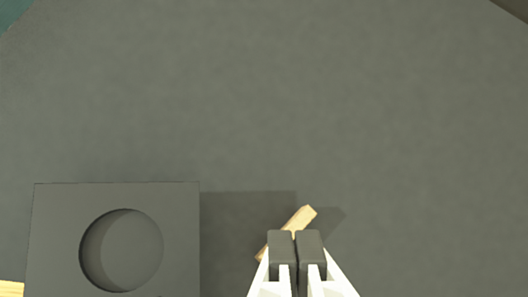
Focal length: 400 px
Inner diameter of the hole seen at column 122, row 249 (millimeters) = 46
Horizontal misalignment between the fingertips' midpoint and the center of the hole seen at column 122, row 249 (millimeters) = 71
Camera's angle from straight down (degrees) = 17
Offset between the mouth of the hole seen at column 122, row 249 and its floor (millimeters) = 8
